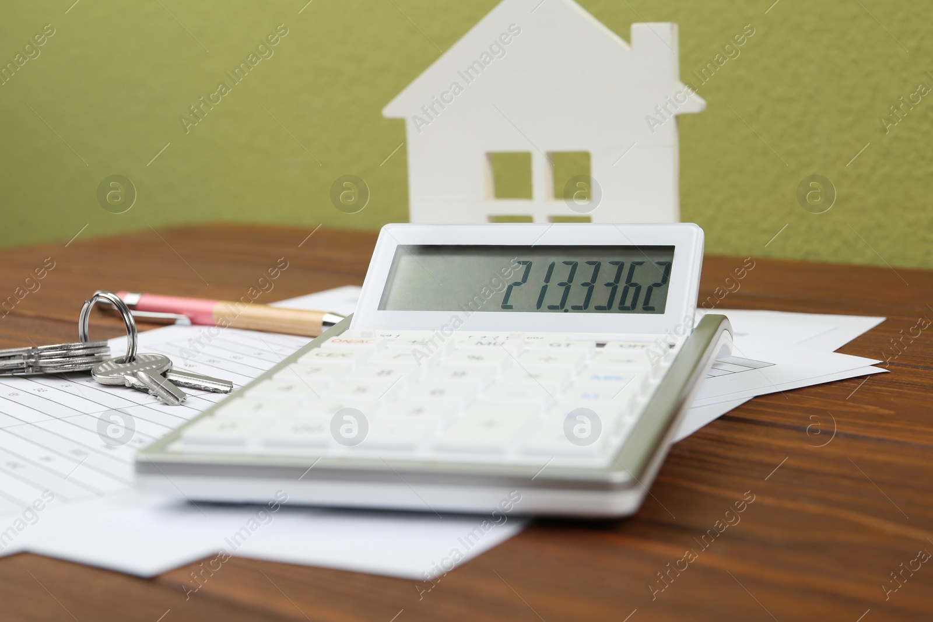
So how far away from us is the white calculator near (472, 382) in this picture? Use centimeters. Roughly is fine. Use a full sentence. The camera sees the white calculator near (472, 382) at a depth of 41 cm.
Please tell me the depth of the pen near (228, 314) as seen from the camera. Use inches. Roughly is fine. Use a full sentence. The pen near (228, 314) sits 24 in from the camera.
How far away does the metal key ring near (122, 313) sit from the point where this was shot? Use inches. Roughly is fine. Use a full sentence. The range from the camera to the metal key ring near (122, 313) is 20 in.
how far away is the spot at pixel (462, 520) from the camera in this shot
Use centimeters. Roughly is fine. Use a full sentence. In camera coordinates, the spot at pixel (462, 520) has a depth of 37 cm.
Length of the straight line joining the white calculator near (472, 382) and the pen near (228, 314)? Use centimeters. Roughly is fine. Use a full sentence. As the crow flies, the white calculator near (472, 382) to the pen near (228, 314) is 22 cm.
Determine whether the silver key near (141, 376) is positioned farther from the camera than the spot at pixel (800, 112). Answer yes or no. No
